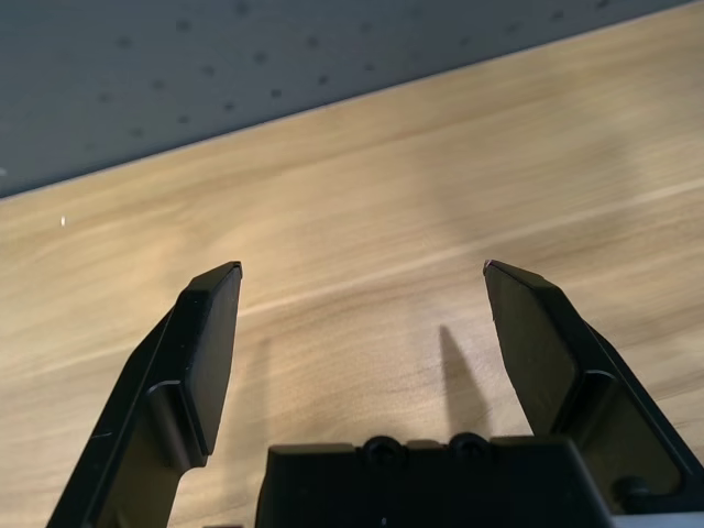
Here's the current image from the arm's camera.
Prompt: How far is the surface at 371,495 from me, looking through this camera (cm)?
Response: 6.1 cm or so.

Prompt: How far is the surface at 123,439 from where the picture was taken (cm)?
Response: The depth is 6.3 cm.

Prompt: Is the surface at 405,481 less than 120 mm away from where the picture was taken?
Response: Yes.

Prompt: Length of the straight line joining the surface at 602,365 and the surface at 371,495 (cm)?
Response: Approximately 5.1 cm.

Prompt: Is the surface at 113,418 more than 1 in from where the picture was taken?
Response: Yes.

